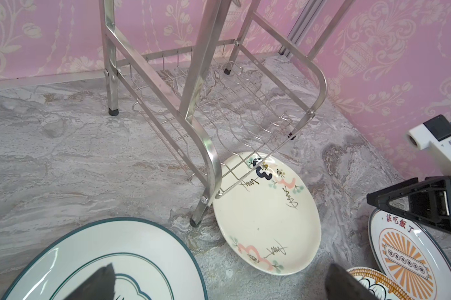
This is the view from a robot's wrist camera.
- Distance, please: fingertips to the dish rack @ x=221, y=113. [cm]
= 40.8
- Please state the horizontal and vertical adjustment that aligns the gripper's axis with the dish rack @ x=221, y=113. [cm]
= right 0.8 / down 5.6
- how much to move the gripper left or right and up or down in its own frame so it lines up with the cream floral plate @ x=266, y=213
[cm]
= right 8.4 / down 16.9
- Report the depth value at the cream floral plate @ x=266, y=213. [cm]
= 37.7
